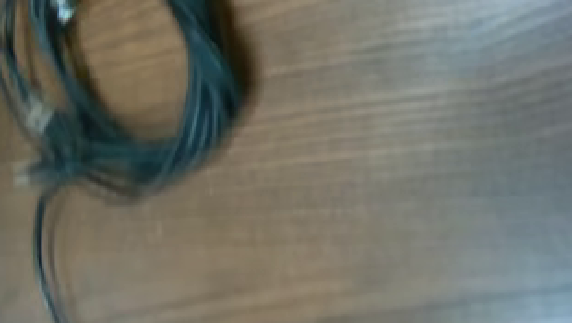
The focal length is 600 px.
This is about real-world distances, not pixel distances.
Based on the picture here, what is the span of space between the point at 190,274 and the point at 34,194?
0.12 metres

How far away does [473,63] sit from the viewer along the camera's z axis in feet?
0.66

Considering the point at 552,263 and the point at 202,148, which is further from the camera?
the point at 202,148

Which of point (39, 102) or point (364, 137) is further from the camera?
point (39, 102)

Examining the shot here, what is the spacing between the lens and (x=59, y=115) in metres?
0.30

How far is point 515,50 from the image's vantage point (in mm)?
194

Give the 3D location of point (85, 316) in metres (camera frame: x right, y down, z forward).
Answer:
(-0.120, 0.093, 0.346)

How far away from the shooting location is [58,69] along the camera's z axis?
28.6 cm

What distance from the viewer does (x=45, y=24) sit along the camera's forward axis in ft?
0.91

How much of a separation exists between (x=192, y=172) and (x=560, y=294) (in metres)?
0.15

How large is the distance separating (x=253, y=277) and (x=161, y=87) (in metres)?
0.10

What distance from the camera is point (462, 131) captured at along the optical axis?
209 millimetres

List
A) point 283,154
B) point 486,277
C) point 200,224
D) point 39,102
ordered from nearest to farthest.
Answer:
point 486,277, point 283,154, point 200,224, point 39,102

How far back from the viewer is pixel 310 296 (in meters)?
0.26

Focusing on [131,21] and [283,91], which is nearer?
[283,91]

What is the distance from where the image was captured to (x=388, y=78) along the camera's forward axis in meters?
0.21

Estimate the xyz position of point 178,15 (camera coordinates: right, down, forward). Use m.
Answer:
(-0.043, -0.058, 0.234)

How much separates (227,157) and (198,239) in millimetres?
48

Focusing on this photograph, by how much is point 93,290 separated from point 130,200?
0.07 meters

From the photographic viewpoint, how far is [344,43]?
0.22 metres

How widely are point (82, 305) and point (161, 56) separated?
0.560 ft

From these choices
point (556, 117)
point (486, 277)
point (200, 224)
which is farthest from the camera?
point (200, 224)

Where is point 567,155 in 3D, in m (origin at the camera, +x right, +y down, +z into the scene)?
(0.087, -0.002, 0.196)
